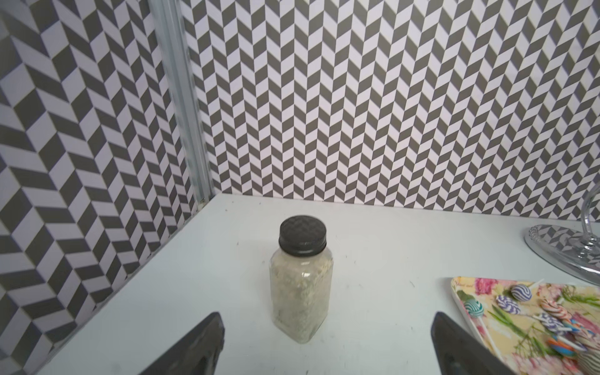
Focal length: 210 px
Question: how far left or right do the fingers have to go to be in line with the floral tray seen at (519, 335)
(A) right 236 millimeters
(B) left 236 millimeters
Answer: A

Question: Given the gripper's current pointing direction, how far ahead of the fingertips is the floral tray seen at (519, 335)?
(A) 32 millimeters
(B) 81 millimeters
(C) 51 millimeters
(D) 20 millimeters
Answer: B

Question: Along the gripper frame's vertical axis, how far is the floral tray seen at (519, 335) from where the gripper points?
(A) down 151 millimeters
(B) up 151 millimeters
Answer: A

